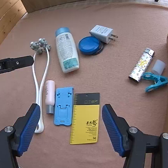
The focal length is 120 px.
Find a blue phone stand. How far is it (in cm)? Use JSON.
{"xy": [63, 107], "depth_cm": 22.8}
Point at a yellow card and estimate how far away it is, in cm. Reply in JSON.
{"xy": [85, 118], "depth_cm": 20.3}
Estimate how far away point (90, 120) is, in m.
0.199
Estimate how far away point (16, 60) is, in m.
0.187
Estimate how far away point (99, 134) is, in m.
0.182
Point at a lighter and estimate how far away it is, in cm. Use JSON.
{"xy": [141, 65], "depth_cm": 19.8}
